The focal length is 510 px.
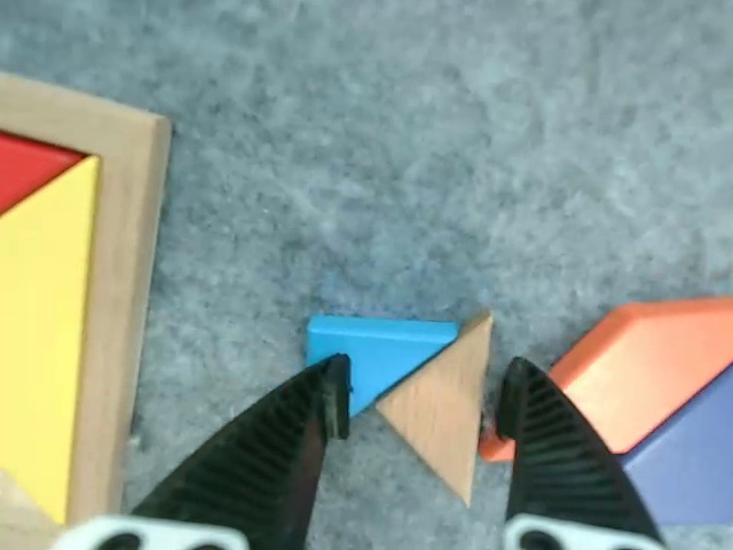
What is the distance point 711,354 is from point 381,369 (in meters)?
0.07

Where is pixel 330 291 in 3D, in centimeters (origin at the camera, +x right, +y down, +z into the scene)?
(-1.2, 0.4, 12.0)

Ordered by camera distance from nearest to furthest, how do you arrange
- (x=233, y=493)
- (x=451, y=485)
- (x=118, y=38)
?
(x=233, y=493), (x=118, y=38), (x=451, y=485)

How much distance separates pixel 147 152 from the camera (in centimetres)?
10.3

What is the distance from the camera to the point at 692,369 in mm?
114

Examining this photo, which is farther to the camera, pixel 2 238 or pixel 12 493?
pixel 12 493

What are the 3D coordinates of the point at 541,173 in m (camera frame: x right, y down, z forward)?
(0.034, -0.022, 0.111)

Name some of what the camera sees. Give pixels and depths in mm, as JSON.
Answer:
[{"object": "blue triangle", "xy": [378, 344], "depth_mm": 116}, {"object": "wood-coloured triangle", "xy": [442, 413], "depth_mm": 119}]

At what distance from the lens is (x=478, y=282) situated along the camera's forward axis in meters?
0.12

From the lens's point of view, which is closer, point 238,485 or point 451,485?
point 238,485

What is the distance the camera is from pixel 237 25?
10.3 centimetres

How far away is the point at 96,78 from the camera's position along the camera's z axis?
0.350 ft

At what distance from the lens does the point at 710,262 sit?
0.380ft

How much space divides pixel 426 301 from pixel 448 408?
0.03 m

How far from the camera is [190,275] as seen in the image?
120 mm

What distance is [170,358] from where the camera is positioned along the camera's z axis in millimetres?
127

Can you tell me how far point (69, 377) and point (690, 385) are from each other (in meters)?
0.14
